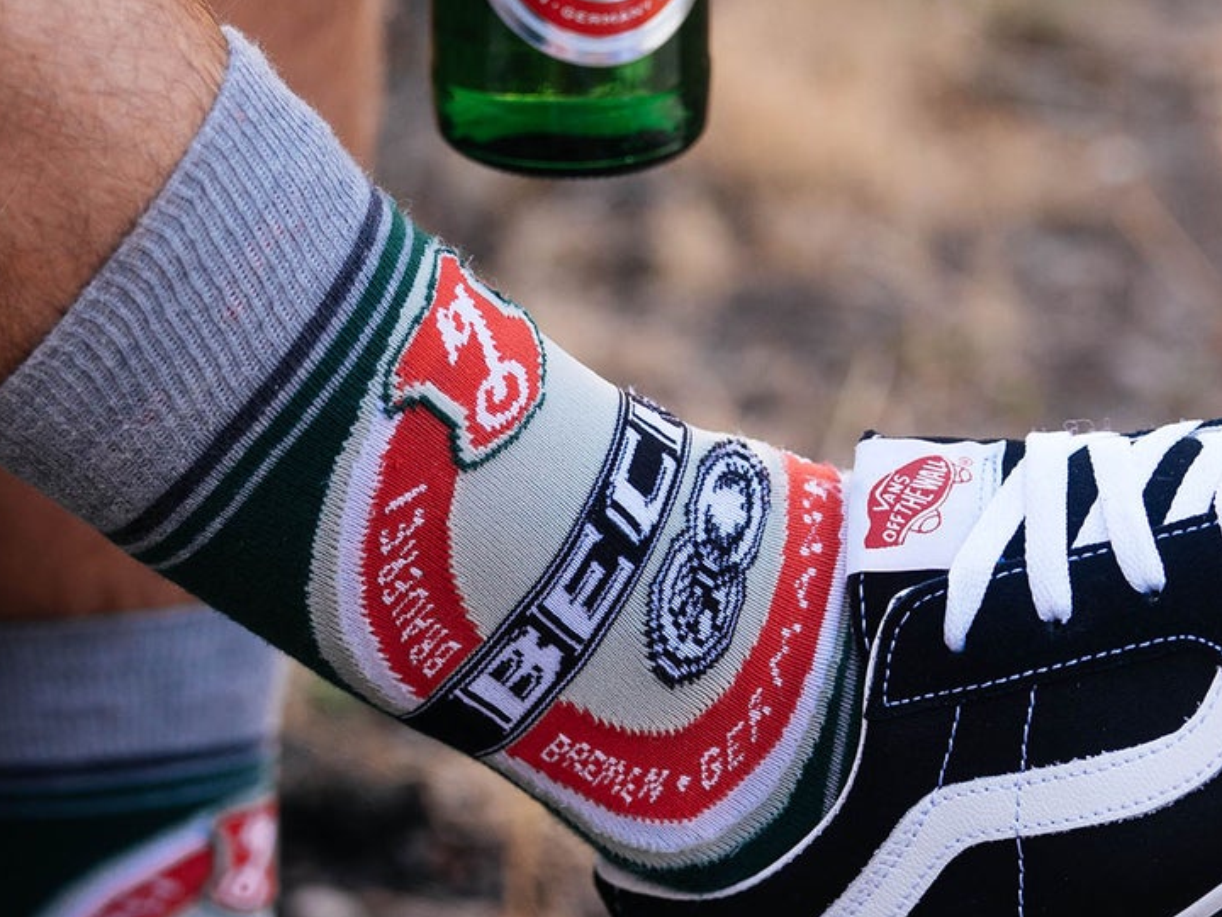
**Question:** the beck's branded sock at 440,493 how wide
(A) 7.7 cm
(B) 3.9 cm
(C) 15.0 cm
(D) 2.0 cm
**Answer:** (A)

